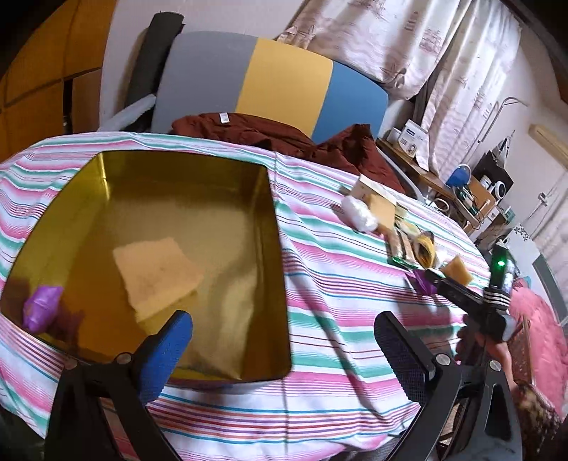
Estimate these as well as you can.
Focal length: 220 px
**Question:** Determine the distance from the gold tin at <270, 270> to the spot at <386, 345>. Use cm. Number only.
**Answer:** 14.5

**Question:** From the camera, how far is the striped table at <337, 284> in cm? Number only.
**Answer:** 26.7

**Question:** Which of the gold tin at <270, 270> and the spot at <197, 189> is at the front, depth-wise?
**Answer:** gold tin at <270, 270>

**Question:** How far does the camera sit from the spot at <431, 404> in cm? Number only.
**Answer:** 4.2

